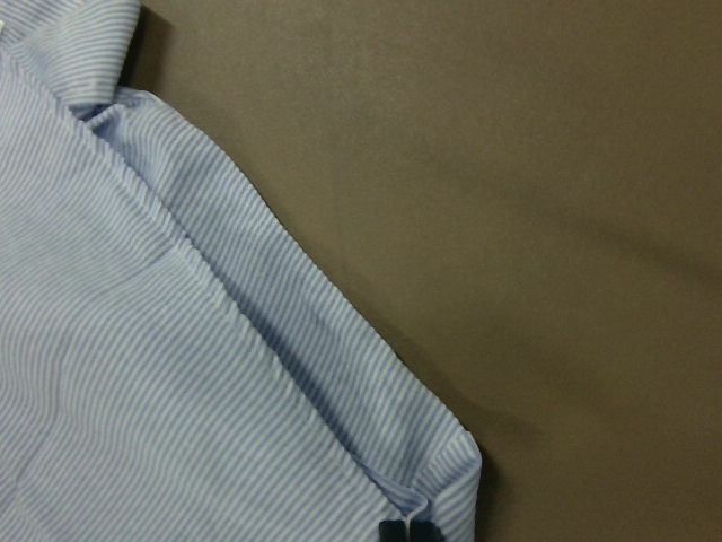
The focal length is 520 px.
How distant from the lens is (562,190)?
0.516ft

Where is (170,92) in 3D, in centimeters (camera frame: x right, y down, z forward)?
(-7.5, -6.9, 20.4)

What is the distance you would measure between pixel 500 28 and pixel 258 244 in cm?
10.7

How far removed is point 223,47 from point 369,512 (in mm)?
171

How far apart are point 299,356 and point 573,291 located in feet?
0.290

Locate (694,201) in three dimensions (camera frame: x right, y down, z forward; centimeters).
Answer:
(9.3, -1.9, 14.7)

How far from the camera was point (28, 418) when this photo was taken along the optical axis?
18.8cm

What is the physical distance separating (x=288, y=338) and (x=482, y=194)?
7.9 centimetres

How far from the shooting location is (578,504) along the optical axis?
14.9 centimetres

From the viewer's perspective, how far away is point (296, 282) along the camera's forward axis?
0.591ft

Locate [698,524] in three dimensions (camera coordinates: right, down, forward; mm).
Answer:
(90, 69, 139)

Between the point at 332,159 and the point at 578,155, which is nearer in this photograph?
the point at 578,155

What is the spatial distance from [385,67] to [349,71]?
0.043ft

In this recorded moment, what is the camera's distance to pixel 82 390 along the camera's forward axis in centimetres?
17.6

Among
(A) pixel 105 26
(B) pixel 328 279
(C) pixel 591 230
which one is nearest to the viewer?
(C) pixel 591 230

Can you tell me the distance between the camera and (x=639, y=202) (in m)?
0.151

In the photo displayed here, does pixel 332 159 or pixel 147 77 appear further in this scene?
pixel 147 77

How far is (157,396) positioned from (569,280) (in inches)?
5.25

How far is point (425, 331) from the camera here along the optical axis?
0.545ft

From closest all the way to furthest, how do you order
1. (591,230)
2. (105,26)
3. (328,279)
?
(591,230), (328,279), (105,26)

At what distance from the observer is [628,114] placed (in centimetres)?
15.4

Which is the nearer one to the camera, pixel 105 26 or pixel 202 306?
pixel 202 306

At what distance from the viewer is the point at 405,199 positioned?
172 millimetres
